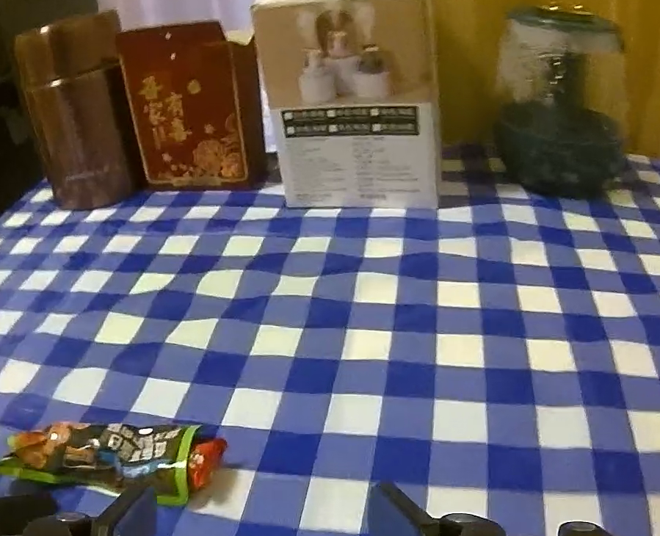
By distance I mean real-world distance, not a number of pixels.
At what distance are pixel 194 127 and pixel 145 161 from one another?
0.215 ft

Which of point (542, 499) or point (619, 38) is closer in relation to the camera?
point (542, 499)

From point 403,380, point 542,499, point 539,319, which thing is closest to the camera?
point 542,499

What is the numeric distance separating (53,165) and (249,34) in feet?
0.750

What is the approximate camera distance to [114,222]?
0.471 m

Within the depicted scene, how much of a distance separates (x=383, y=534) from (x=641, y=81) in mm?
562

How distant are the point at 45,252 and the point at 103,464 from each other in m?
0.278

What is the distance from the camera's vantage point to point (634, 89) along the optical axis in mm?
498

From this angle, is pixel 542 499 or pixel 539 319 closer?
pixel 542 499

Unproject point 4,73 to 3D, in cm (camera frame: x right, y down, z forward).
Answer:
(-42.1, -28.2, 61.7)

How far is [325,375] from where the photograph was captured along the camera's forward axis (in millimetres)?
293

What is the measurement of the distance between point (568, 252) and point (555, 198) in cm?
8.6

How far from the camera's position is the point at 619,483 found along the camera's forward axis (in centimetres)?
21.6

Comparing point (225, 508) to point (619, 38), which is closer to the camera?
point (225, 508)

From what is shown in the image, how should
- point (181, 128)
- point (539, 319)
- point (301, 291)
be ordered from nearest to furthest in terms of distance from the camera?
point (539, 319) → point (301, 291) → point (181, 128)

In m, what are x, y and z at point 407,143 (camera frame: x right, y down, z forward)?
(0.062, -0.098, 0.420)

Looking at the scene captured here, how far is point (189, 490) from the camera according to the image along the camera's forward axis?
0.223 meters

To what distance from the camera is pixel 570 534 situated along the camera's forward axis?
0.080 meters

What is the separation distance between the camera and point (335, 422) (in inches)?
10.38

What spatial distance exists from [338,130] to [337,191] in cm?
5.3

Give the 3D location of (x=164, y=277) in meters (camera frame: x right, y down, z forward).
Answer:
(-0.120, 0.006, 0.390)

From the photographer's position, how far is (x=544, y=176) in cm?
44.8

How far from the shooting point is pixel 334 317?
1.099 ft
